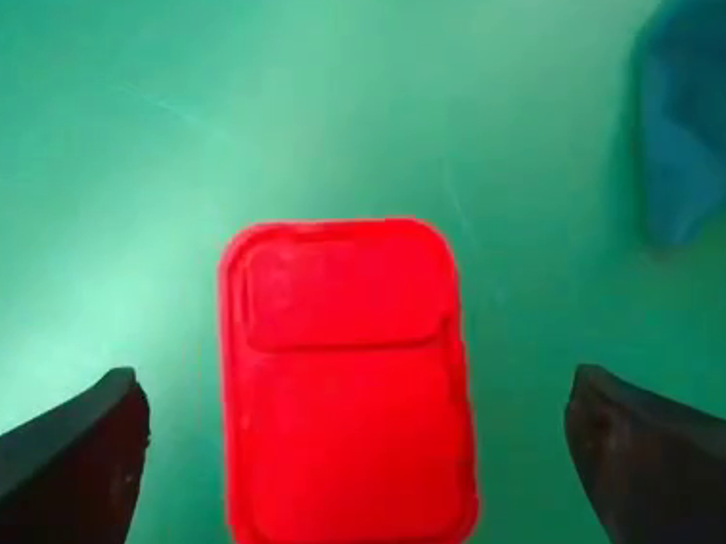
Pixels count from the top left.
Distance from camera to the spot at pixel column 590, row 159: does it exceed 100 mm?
Yes.

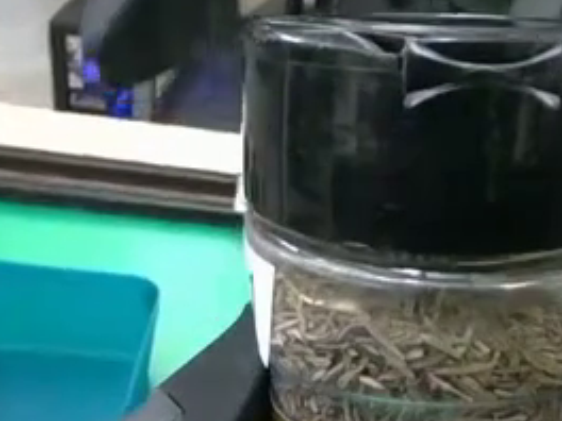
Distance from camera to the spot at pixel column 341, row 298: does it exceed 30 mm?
Yes.

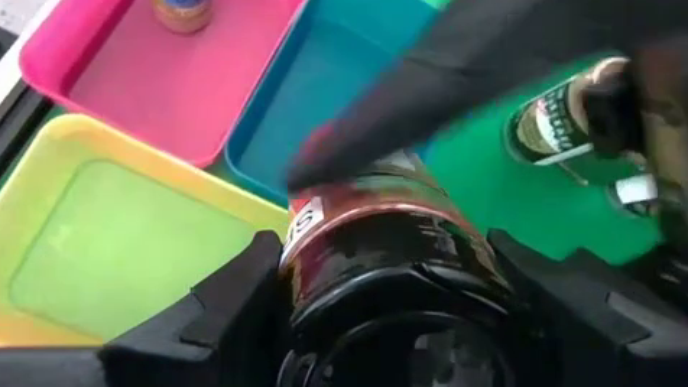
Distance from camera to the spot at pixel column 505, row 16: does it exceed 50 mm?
Yes.

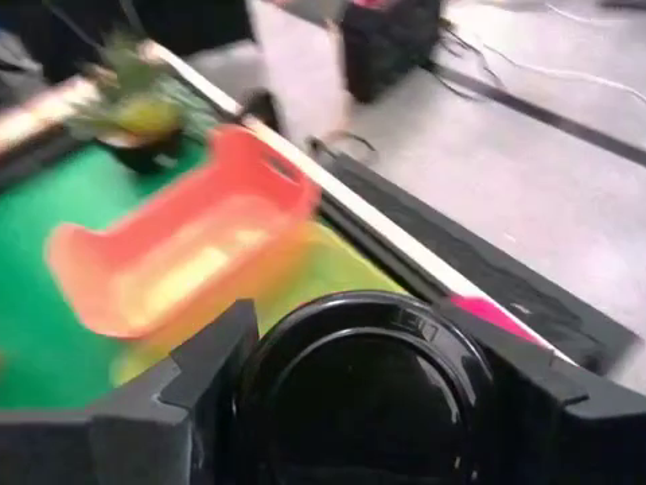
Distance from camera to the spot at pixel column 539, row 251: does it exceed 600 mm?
Yes.

